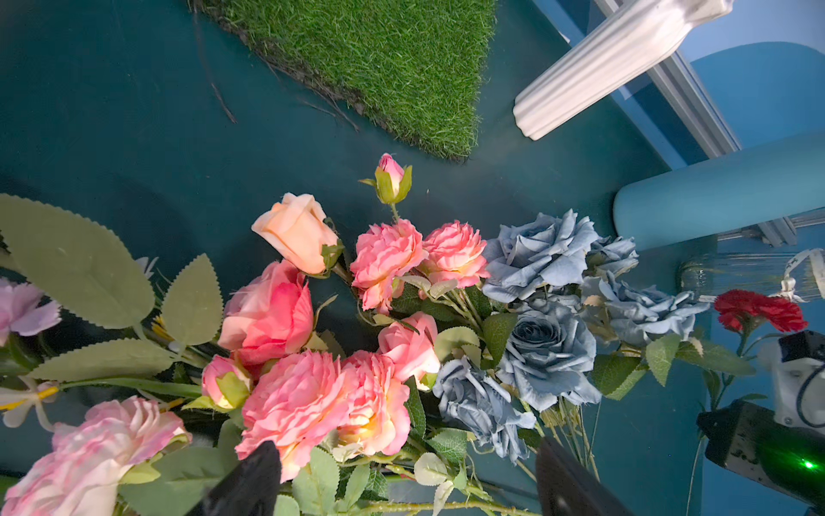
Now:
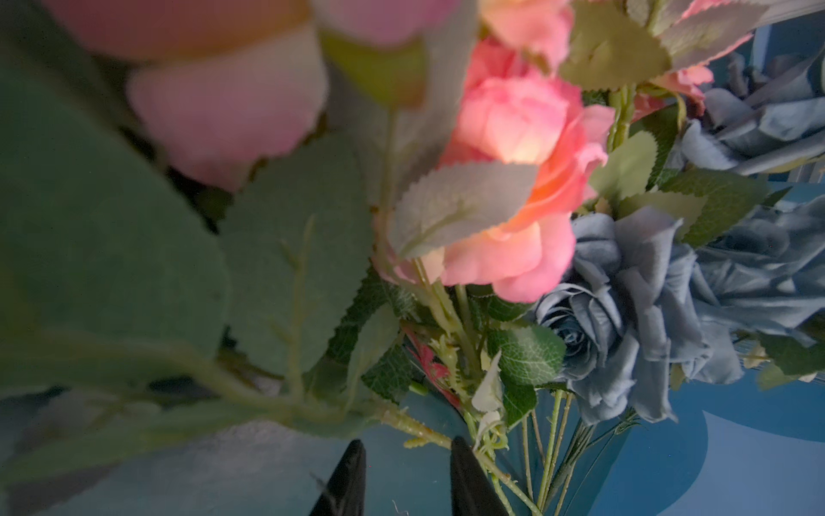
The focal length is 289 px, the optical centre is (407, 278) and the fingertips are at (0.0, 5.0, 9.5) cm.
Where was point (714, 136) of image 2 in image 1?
[500, 285]
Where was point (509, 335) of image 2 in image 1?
[430, 442]
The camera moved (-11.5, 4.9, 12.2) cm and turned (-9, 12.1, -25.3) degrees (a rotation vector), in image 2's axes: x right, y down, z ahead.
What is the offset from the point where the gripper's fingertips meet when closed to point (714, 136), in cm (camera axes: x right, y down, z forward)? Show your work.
In image 1: (500, 285)
Lens distortion: small
With the camera's turn undone = (500, 285) rotated by (9, -12.1, 25.3) degrees = (436, 266)
Shift in x = 436 - 714 = -278 px
Pixels from centre = 436 - 407 = 29 px
Depth = (focal length * move right - pixels from centre * move ahead) / shift = (289 * (-11.5) - 29 * 12.2) / (-278) = (-3323.5 - 353.8) / (-278) = -3677.3 / (-278) = 13.2 cm
Right of the camera ≈ 14.1 cm
Down from the camera ≈ -6.1 cm
From the fingertips = (right, down, depth) - fingertips = (14.1, -6.1, 13.2) - (0.0, 5.0, 9.5) = (14.1, -11.1, 3.7) cm
Between the fingers? no
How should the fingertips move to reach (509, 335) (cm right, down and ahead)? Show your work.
In image 1: (430, 442)
Lens distortion: small
With the camera's turn undone = (430, 442) rotated by (9, -12.1, 25.3) degrees = (311, 373)
Shift in x = 311 - 509 = -198 px
Pixels from centre = 311 - 407 = -96 px
Depth = (focal length * move right - pixels from centre * move ahead) / shift = (289 * (-11.5) - (-96) * 12.2) / (-198) = (-3323.5 - (-1171.2)) / (-198) = -2152.3 / (-198) = 10.9 cm
Right of the camera ≈ 3.9 cm
Down from the camera ≈ 2.0 cm
From the fingertips = (right, down, depth) - fingertips = (3.9, 2.0, 10.9) - (0.0, 5.0, 9.5) = (3.9, -3.0, 1.4) cm
Between the fingers? no
